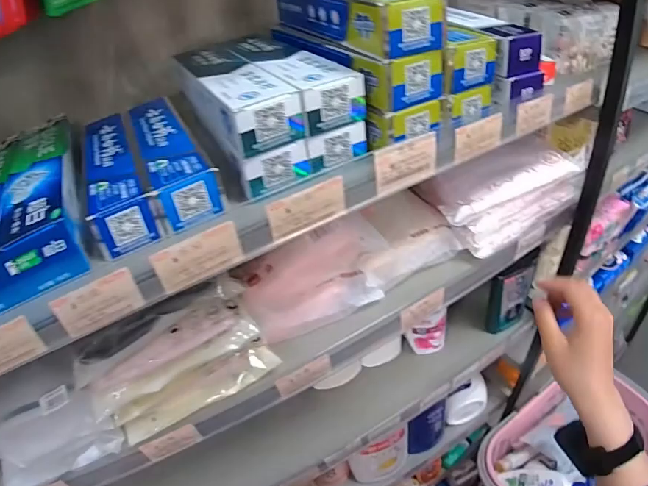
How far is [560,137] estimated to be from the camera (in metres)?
0.537

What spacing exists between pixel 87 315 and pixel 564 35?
0.557m

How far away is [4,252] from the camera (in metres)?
0.234

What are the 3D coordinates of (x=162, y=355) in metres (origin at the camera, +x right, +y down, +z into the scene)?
(-0.130, 0.090, 0.336)

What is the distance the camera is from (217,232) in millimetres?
270

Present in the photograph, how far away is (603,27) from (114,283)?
631 millimetres

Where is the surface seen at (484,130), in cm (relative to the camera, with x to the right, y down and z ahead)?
(13.0, -9.2, 34.5)

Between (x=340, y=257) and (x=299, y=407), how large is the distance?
0.327 m

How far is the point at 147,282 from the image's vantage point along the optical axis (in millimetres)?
261

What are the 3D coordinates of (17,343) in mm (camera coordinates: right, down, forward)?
(-187, 63, 223)

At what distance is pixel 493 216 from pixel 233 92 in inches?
12.35

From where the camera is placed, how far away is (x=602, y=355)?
14.28 inches

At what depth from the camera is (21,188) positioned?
0.935 feet

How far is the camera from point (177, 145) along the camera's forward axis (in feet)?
1.045

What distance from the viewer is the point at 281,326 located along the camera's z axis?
414mm

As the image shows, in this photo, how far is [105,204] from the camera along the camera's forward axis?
26.6 centimetres
